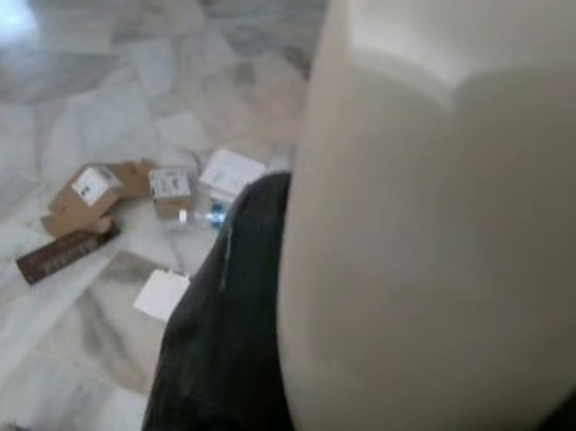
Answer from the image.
Compute the depth of the cream dustpan handle at pixel <471, 186> in camera coordinates.
Answer:
2.2 inches
How far is the spot at <540, 111> from the cream dustpan handle at pixel <471, 186>?
Answer:
0.4 inches
The spot at <23, 225> and the spot at <547, 59>: which one is nearer to the camera?
Answer:
The spot at <547, 59>
Using depth, how far is the spot at <519, 105> from the spot at <442, 264>?
Answer:
0.8 inches
